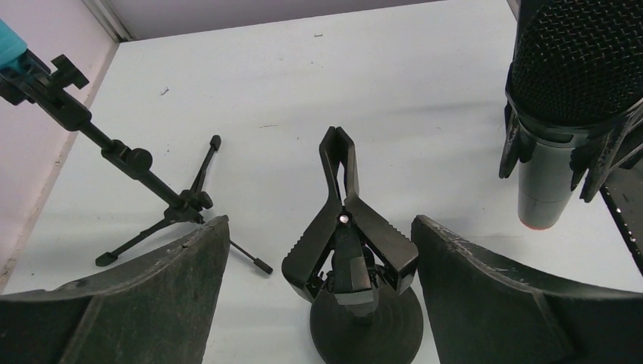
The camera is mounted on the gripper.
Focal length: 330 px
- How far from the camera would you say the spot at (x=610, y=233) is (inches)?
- The spot at (x=610, y=233) sits 13.2 in from the camera.
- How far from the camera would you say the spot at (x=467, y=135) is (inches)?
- The spot at (x=467, y=135) sits 16.5 in from the camera.
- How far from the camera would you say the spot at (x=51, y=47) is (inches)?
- The spot at (x=51, y=47) sits 20.4 in from the camera.
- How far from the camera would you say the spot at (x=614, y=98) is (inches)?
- The spot at (x=614, y=98) sits 4.7 in from the camera.
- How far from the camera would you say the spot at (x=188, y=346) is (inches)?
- The spot at (x=188, y=346) sits 4.1 in from the camera.
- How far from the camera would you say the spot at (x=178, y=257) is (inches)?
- The spot at (x=178, y=257) sits 3.8 in from the camera.
